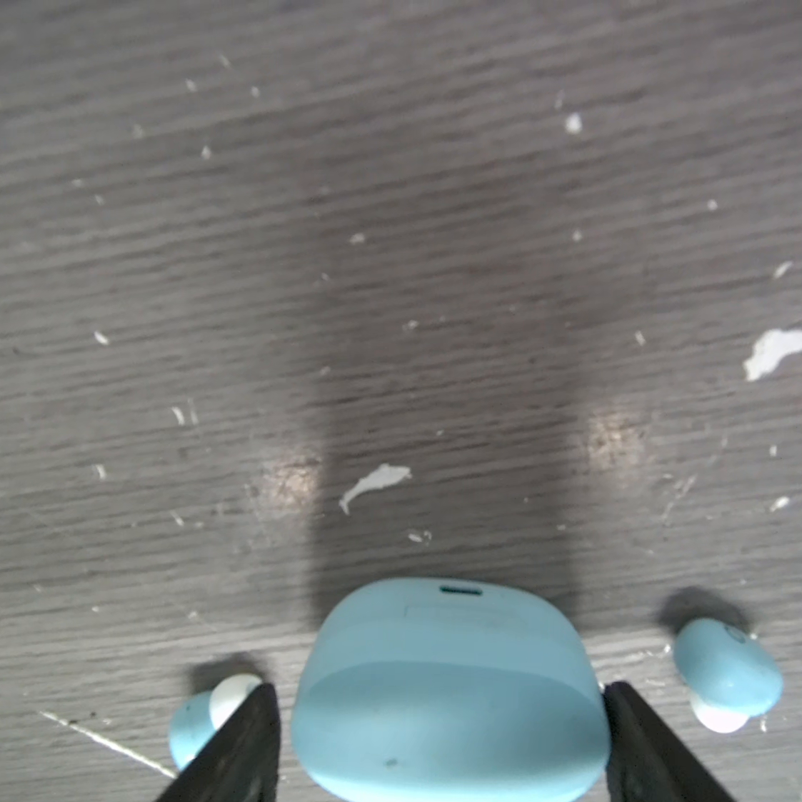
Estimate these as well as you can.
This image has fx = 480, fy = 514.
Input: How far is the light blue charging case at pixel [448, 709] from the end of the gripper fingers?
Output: 1.1 cm
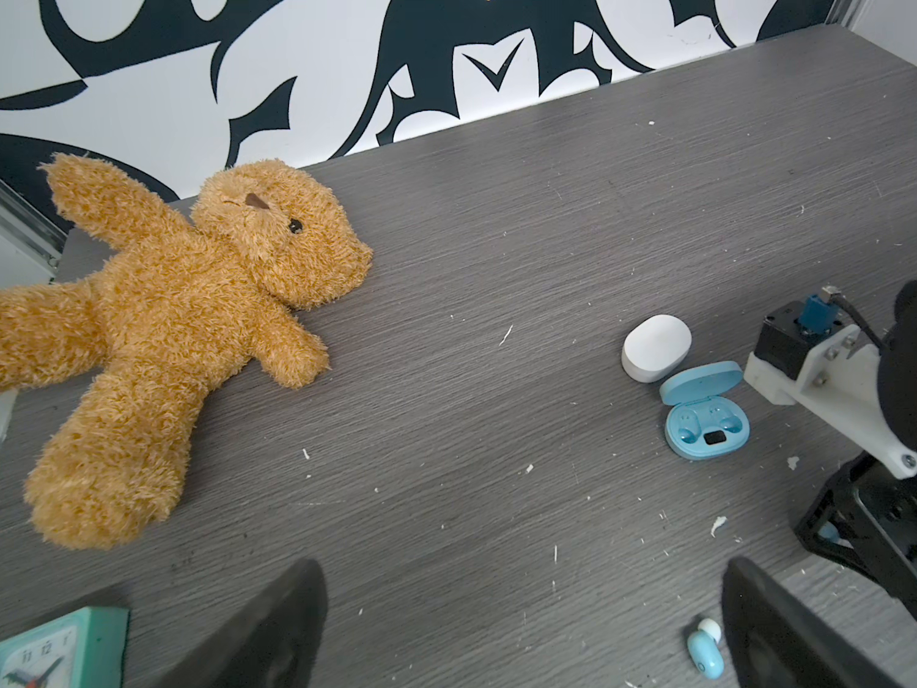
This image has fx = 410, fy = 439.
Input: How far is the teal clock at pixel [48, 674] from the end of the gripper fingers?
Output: 33.1 cm
